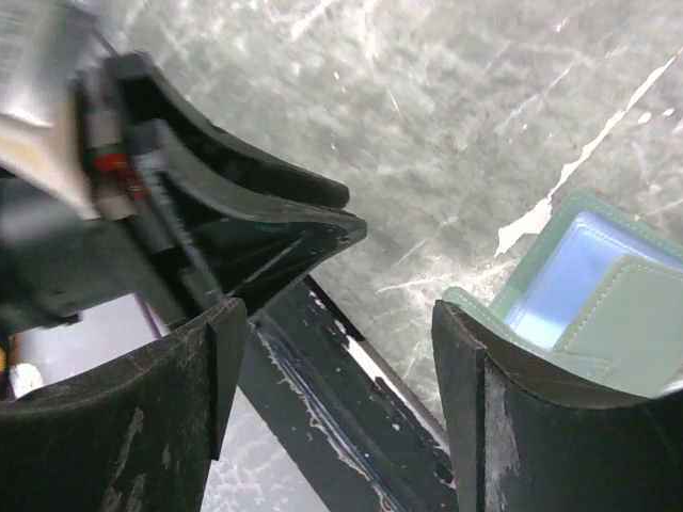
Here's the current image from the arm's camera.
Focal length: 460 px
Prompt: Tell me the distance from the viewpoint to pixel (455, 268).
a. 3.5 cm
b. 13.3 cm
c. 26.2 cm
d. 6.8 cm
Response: c

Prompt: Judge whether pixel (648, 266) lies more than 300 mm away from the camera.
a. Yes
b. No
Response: b

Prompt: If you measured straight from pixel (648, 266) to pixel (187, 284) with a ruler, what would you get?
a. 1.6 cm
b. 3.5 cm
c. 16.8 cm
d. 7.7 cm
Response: c

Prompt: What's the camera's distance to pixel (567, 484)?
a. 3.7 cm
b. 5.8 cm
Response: b

